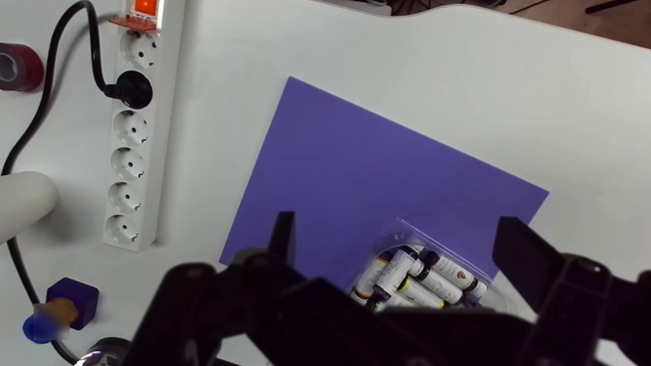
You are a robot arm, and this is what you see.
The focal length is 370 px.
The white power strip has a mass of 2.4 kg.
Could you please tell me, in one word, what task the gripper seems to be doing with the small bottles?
Grasping

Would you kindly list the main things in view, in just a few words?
Power strip, cable, tape roll, purple sheet, small bottles, gripper

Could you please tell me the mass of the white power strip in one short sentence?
The white power strip has a mass of 2.4 kg.

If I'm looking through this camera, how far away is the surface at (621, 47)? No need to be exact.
Looks like 38 centimetres.

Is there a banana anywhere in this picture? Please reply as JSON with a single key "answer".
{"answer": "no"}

